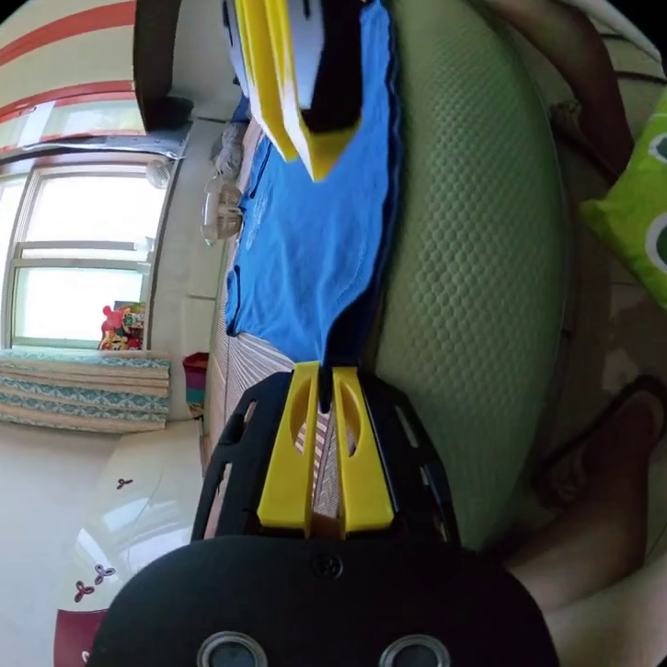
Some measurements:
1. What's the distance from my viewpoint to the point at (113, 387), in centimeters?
I'd estimate 214.4 cm.
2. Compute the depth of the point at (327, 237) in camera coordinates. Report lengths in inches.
Approximately 14.1 in.
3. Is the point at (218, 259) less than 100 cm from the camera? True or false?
false
